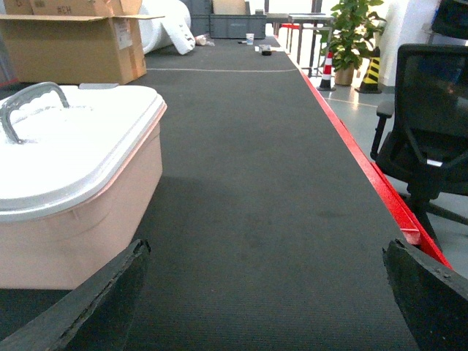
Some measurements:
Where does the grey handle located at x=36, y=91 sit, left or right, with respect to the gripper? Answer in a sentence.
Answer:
For alignment with the grey handle located at x=36, y=91, the direction of travel is left.
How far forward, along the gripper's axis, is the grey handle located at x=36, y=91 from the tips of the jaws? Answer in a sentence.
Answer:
The forward offset of the grey handle located at x=36, y=91 from the gripper's fingertips along the tool axis is 11 in.
